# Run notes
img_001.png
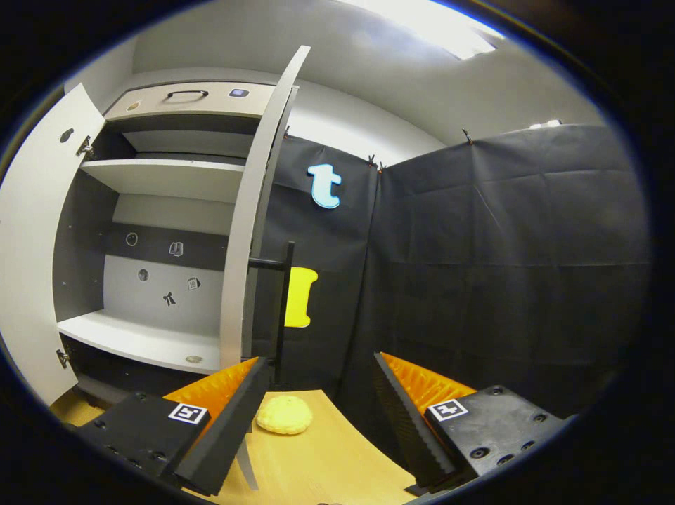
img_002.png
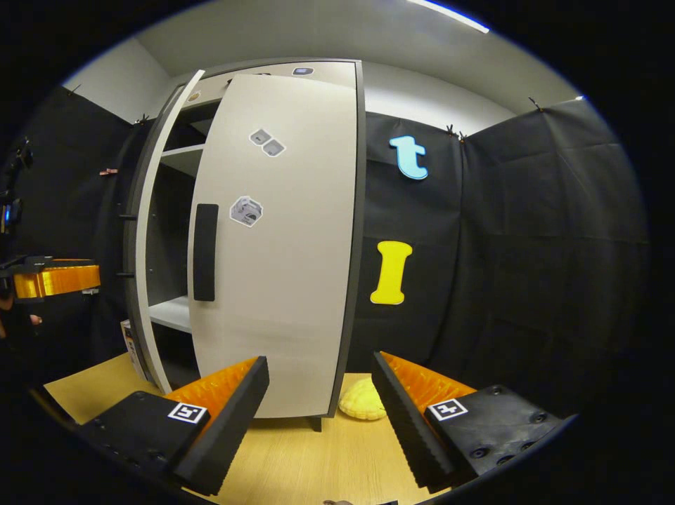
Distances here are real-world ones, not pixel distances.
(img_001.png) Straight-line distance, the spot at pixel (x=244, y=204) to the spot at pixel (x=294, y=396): 94.2 cm.
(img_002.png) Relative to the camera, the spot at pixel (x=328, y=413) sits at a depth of 37.8 cm.
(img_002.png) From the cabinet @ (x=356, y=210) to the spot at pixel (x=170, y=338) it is 65.0 cm.
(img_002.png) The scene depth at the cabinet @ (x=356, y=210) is 36.1 cm.
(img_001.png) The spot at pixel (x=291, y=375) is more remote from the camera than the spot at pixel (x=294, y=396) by 22.6 cm.
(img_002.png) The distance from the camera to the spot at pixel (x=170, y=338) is 48.5 cm.
